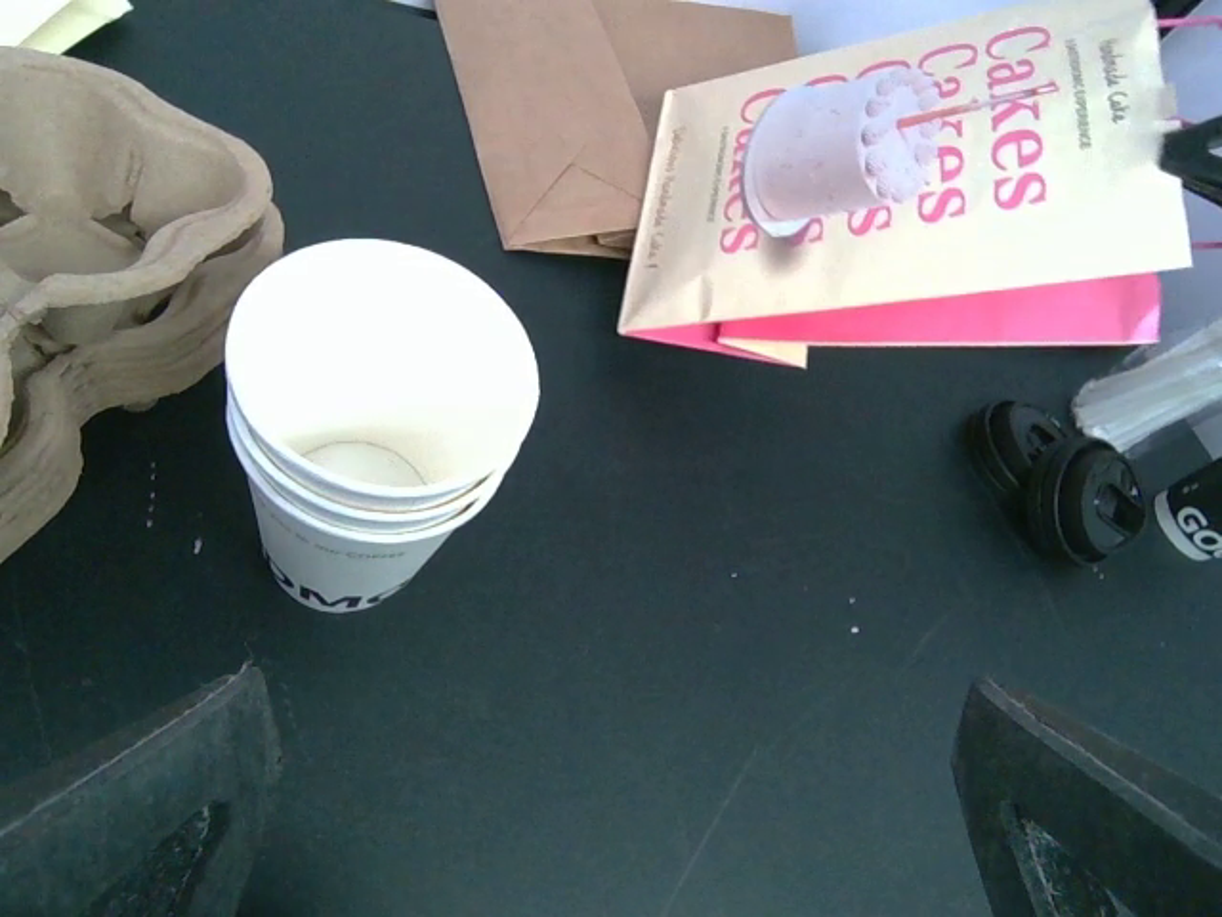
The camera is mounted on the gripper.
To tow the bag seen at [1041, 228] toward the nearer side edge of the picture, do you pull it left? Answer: no
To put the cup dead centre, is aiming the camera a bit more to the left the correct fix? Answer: yes
